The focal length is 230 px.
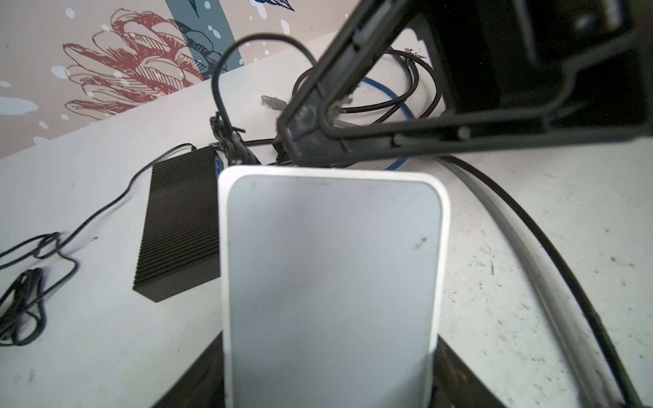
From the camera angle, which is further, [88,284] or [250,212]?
[88,284]

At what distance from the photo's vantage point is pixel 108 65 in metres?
0.39

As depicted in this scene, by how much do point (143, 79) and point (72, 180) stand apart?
219 mm

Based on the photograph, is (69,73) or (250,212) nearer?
(250,212)

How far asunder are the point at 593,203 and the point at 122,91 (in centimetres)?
66.0

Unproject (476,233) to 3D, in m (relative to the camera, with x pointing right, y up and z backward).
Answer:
(0.129, -0.027, -0.194)

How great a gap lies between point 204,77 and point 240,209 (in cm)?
51.5

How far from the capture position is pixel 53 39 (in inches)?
13.41

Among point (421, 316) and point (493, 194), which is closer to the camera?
point (421, 316)

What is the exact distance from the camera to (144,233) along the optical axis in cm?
19.8

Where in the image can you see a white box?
(332,283)

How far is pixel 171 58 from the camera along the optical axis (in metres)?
0.42

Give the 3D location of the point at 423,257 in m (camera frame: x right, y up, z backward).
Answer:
(0.029, -0.016, -0.068)

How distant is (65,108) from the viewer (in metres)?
0.38

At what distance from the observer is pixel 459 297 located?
0.544ft

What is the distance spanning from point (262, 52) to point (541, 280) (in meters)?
0.57

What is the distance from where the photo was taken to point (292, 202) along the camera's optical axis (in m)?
0.07

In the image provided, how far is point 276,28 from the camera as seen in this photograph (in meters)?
0.49
